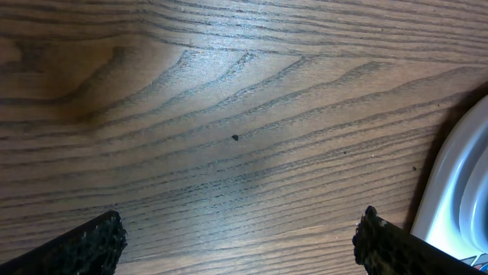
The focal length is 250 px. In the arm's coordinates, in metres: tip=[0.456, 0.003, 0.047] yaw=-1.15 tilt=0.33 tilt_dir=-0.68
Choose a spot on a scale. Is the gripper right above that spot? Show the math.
Scale: pixel (451, 218)
Spot straight below the gripper: (216, 168)
Error right in the image: about 0.183 m
Error up in the image: about -0.057 m
Image right, in the arm's axes = (cos(yaw), sin(yaw)) = (cos(-1.15), sin(-1.15)) = (0.408, -0.913)
Image up, in the arm's axes = (-sin(yaw), cos(yaw)) = (0.913, 0.408)
Move = error right * image right + error up * image up = 0.183 * (0.408, -0.913) + (-0.057) * (0.913, 0.408) = (0.023, -0.190) m
New position = tip + move = (0.456, 0.003) + (0.023, -0.190) = (0.479, -0.187) m
Distance to move = sqrt(0.023^2 + (-0.190)^2) = 0.191 m
Lined up (within 0.02 m)? 0.191 >= 0.02, so no
